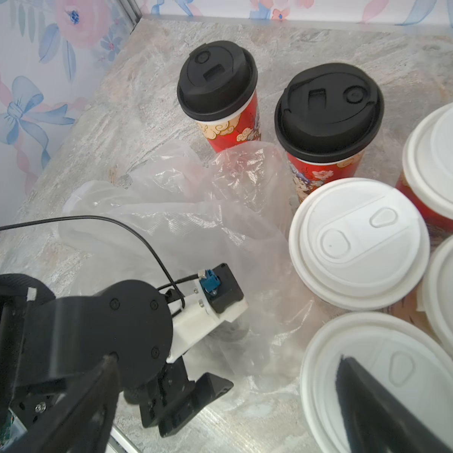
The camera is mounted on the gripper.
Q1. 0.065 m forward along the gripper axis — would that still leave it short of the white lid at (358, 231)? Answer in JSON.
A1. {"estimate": true}

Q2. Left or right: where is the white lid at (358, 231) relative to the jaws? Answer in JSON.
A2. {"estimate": "right"}

